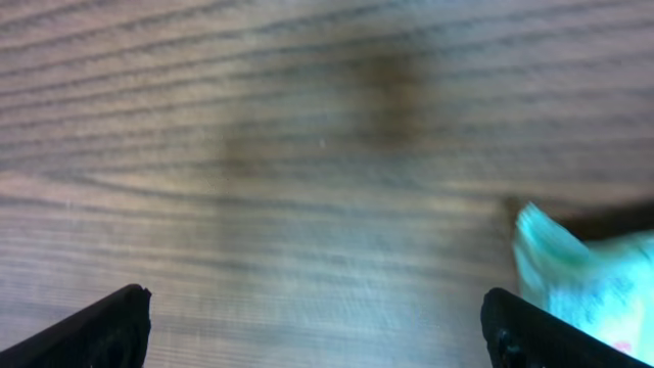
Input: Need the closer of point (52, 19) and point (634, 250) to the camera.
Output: point (634, 250)
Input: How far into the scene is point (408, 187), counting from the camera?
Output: 0.121 meters
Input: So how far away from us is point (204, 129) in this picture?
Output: 0.125 meters
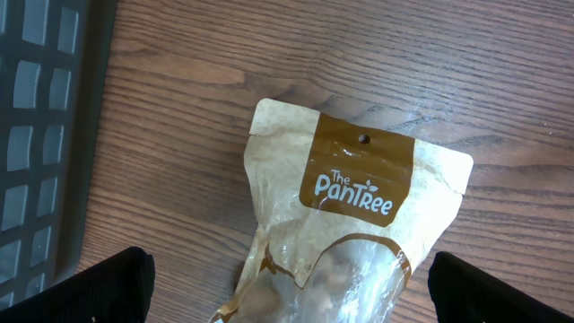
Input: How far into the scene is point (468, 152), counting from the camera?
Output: 0.203 meters
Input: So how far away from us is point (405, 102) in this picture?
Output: 0.205 meters
